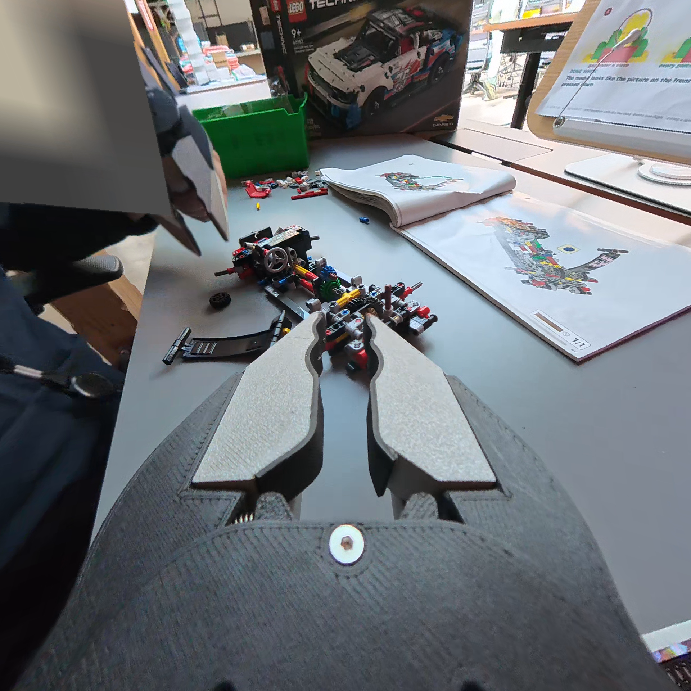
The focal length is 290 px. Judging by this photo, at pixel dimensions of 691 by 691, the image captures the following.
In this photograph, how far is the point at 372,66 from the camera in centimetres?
64.6

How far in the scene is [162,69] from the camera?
4.787 feet

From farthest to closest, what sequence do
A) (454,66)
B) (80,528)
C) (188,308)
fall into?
(454,66) > (188,308) > (80,528)

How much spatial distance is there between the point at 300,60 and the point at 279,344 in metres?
0.846

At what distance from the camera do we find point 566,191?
1.298 ft

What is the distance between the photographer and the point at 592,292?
0.253 metres

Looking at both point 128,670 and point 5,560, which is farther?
point 5,560

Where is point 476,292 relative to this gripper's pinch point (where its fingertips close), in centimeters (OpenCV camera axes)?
(12.4, -3.6, 12.1)

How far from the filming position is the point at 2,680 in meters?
0.180

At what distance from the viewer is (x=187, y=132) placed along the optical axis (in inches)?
10.57

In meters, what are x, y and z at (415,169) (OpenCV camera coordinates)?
(0.119, -0.300, 0.494)

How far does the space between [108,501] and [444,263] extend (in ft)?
1.088

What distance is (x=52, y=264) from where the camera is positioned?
36.1 centimetres

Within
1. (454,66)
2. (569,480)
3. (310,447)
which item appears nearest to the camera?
(310,447)

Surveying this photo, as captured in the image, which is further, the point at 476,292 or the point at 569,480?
the point at 476,292

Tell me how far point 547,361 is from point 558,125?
0.360 meters

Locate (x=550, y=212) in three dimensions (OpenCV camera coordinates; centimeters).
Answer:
(25.3, -16.5, 35.9)

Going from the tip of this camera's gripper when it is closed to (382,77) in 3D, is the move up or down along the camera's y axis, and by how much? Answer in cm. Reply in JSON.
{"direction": "up", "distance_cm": 59.3}

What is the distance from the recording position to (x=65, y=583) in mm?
214

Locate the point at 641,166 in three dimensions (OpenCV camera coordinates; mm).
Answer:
(418, -253, 410)

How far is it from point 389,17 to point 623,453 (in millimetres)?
849

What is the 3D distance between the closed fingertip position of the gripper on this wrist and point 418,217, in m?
0.279

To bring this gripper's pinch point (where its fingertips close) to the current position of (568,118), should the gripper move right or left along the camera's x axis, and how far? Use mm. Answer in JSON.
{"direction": "right", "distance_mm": 284}

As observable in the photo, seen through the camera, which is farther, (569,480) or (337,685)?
(569,480)

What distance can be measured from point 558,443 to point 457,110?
79.9 centimetres

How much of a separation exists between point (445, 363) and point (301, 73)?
0.805 m

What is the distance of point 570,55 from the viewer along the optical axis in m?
0.377
